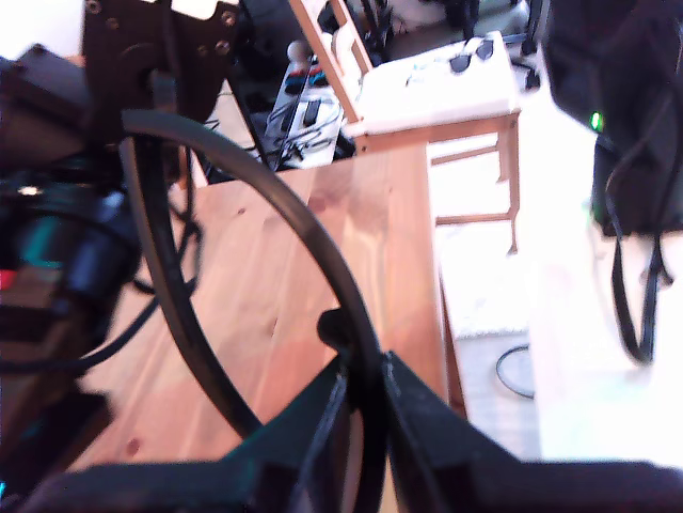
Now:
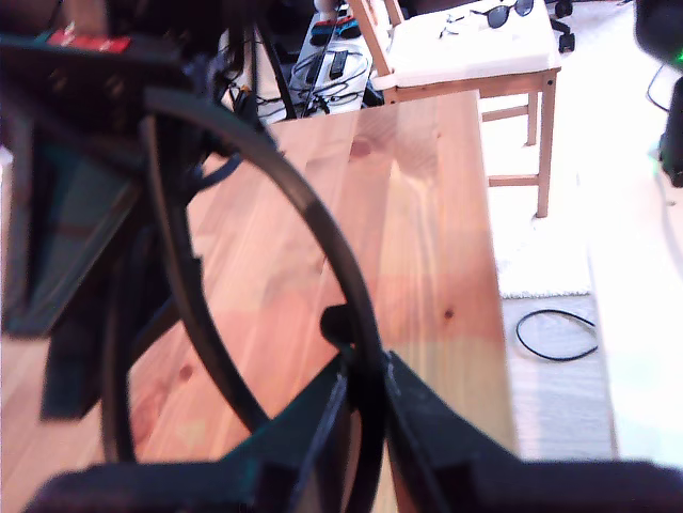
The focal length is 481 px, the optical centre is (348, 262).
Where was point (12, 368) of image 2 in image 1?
out of view
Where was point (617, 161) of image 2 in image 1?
[552, 215]
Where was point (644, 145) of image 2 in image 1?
[577, 197]
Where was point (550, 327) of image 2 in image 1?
[528, 364]
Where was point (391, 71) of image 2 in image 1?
[360, 118]
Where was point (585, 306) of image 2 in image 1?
hidden
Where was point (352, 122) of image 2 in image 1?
[309, 178]
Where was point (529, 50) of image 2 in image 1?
[491, 95]
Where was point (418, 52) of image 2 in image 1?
[386, 100]
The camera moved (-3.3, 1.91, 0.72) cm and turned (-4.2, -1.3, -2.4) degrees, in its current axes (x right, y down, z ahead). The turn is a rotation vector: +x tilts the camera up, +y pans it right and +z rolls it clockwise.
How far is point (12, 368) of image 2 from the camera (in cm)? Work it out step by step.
In image 1: out of view, so can't triangulate
Depth ≈ 40.4 cm
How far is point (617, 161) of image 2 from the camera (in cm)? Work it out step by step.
In image 1: (552, 215)
Lens distortion: small
Without the rotation = (552, 215) rotated by (4.2, 1.3, 2.4) degrees = (570, 187)
Disparity in x = 570 - 617 = -47 px
Pixels from centre = 570 - 348 = 222 px
Depth = (focal length * move right - pixels from centre * move ahead) / disparity = (481 * (-3.3) - 222 * 0.72) / (-47) = (-1587.3 - 159.84) / (-47) = -1747.14 / (-47) = 37.2 cm
